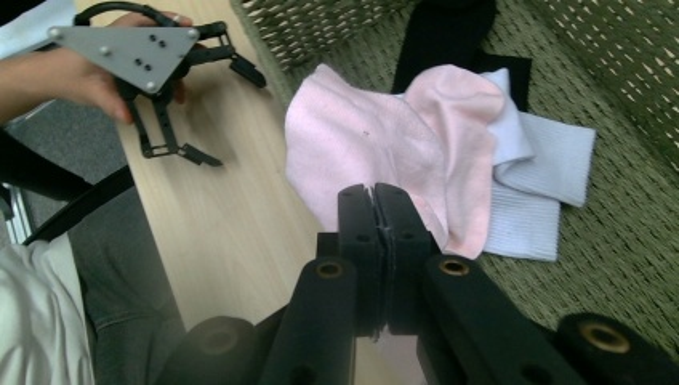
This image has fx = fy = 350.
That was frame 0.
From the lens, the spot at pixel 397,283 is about 8.0 cm away.
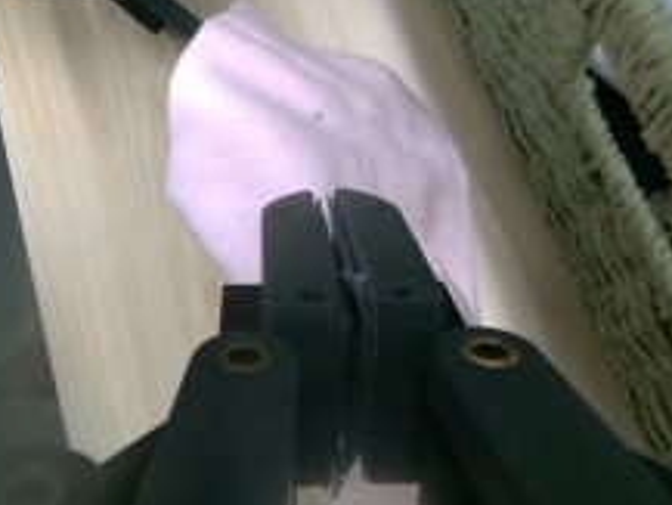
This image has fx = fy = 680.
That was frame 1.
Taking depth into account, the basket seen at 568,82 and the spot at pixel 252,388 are 13.9 cm apart.
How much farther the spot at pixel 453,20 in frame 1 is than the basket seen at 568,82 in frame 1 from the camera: 8.1 cm.
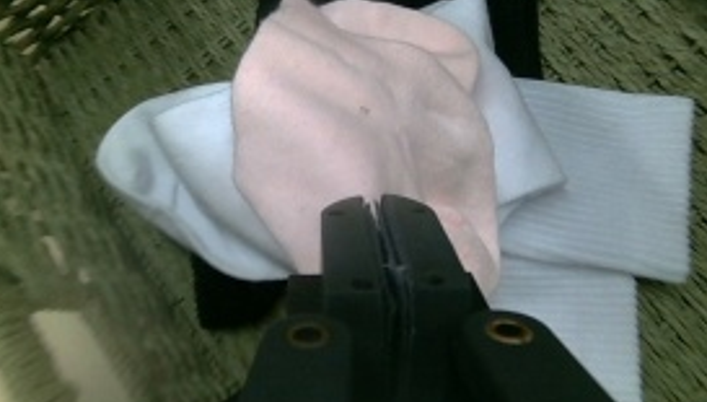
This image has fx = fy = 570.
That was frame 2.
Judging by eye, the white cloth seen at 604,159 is 21.4 cm from the camera.
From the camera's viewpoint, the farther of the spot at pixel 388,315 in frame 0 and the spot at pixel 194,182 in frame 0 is the spot at pixel 194,182 in frame 0.
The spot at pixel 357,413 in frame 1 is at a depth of 8.7 cm.
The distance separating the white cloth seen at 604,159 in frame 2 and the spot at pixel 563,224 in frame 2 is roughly 3.1 cm.
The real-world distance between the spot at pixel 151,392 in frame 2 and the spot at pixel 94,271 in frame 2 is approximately 4.9 cm.
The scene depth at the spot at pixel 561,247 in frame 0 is 28.4 cm.
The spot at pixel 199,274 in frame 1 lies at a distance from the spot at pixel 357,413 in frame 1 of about 17.9 cm.
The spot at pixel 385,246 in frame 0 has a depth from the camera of 8.5 cm.
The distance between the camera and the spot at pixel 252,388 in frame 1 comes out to 6.6 cm.
